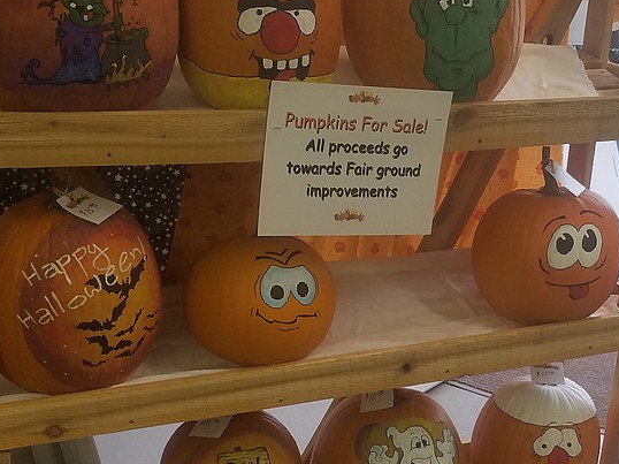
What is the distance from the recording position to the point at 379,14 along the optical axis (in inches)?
56.8

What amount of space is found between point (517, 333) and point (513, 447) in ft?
0.89

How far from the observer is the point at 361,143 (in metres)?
1.47

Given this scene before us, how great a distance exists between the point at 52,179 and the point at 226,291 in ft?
1.05

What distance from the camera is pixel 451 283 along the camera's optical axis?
186 centimetres

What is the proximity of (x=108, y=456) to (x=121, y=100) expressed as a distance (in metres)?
0.95

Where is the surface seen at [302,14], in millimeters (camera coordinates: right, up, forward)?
(-9, 289, 1390)

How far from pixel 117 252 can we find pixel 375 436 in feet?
1.84

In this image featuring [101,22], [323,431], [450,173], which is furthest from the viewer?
[450,173]

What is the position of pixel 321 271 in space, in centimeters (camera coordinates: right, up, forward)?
(2, -6, 155)

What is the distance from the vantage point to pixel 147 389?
4.73ft

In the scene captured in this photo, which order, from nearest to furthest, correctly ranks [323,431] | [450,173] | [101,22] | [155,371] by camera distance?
[101,22] < [155,371] < [323,431] < [450,173]

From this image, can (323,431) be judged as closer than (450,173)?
Yes

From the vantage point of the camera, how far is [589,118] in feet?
5.20

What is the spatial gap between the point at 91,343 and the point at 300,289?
31 centimetres

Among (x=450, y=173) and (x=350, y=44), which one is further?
(x=450, y=173)

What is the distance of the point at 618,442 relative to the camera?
1912 mm

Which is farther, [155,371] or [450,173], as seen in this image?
[450,173]

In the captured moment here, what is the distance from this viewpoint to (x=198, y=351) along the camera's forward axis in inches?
62.1

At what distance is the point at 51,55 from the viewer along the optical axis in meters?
1.28

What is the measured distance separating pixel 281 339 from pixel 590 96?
611 mm

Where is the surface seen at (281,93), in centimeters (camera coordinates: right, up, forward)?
(-4, 18, 139)

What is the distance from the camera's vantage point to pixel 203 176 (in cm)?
175
